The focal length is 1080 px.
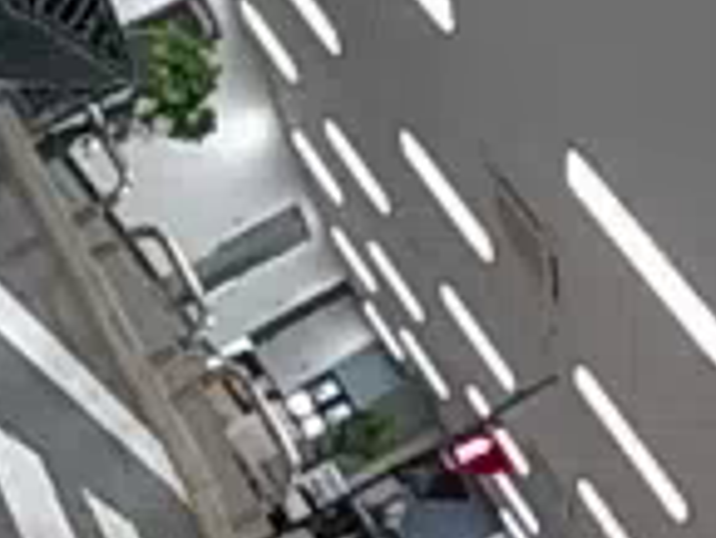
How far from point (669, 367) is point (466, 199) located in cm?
205.9

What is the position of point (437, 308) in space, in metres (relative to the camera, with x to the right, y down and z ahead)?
(0.642, 0.319, 8.481)

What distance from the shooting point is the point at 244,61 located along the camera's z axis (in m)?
8.386

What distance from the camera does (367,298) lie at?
28.192 ft

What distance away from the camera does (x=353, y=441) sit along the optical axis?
8.369 m

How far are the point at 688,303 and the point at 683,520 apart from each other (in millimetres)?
2315

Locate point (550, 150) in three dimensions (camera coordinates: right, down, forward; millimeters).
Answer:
(998, -605, 5500)

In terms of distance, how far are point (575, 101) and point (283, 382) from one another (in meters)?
4.174

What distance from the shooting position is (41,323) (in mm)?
6356

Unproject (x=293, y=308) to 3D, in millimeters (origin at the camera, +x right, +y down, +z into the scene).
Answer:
(-464, 319, 8456)

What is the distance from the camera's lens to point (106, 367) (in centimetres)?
729.4

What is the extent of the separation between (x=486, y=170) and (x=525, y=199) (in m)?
0.404

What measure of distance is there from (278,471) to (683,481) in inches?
125.07

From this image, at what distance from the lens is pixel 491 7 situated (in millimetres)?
5278

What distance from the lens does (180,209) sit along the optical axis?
8.223 metres

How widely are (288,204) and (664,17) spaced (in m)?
4.919

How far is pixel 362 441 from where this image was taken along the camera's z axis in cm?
837.2

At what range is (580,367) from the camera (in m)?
6.815
